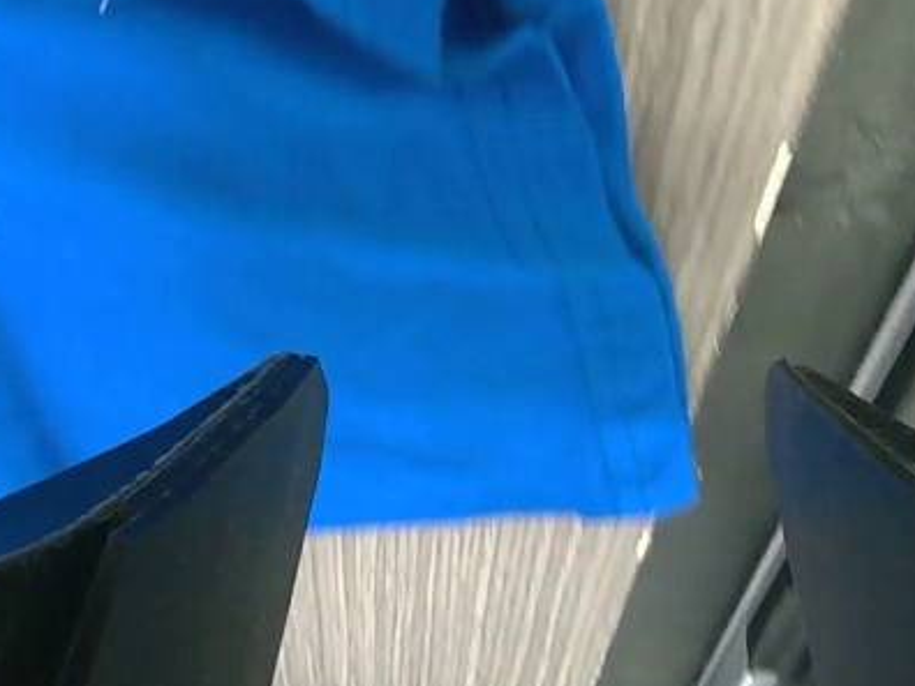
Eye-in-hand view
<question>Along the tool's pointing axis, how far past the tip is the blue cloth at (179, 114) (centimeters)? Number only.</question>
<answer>3.0</answer>
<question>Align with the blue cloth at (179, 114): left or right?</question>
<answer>left</answer>
